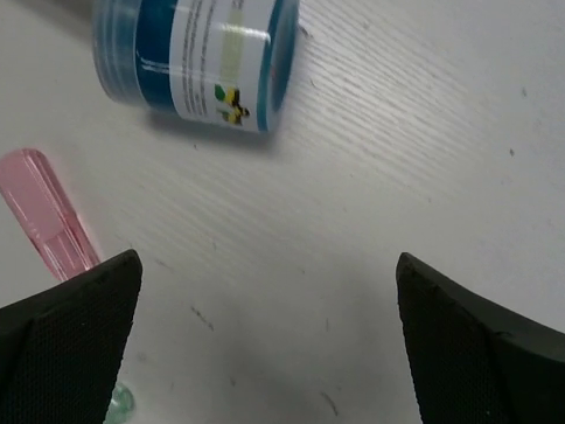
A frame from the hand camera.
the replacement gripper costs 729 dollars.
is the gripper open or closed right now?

it's open, with a wide gap between the fingers.

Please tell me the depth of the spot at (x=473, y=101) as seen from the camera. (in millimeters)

218 millimeters

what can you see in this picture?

there's a blue container with a label, a pink see-through stick-like object, part of a shiny green object and two black gripper fingers over a pale scuffed surface.

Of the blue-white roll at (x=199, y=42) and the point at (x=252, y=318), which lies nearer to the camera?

The blue-white roll at (x=199, y=42)

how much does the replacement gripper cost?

729 dollars

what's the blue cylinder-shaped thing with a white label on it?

some kind of labelled container

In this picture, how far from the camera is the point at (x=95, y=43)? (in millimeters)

175 millimeters

